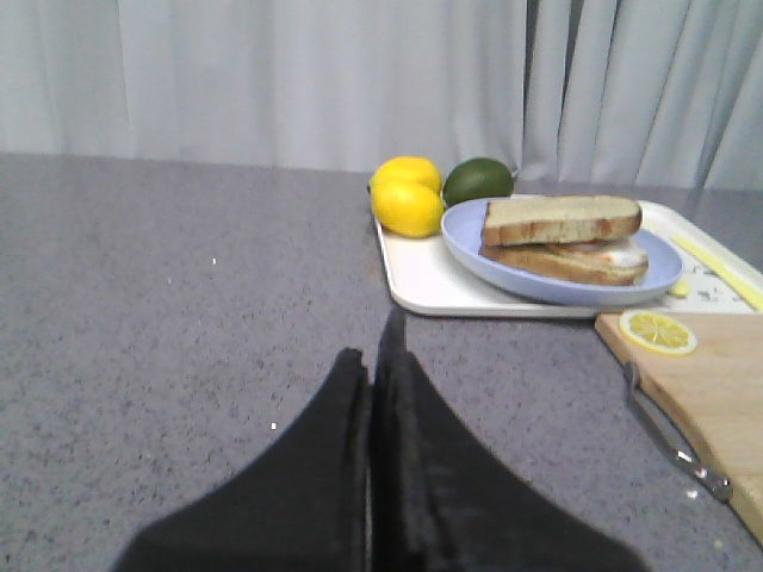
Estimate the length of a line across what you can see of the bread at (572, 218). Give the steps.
Physical size ~ 13.7 cm
Endpoints: (485, 223), (641, 215)
Size in pixels = sqrt((641 - 485)**2 + (223 - 215)**2) = 156 px
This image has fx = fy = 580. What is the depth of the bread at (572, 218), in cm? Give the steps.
Depth = focal length * physical size / size in pixels = 580 * 13.7 / 156 = 50.9 cm
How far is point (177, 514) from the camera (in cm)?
6.1
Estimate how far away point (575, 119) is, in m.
0.806
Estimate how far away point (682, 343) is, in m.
0.453
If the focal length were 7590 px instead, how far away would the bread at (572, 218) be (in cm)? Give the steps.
Depth = focal length * physical size / size in pixels = 7590 * 13.7 / 156 = 666.6 cm
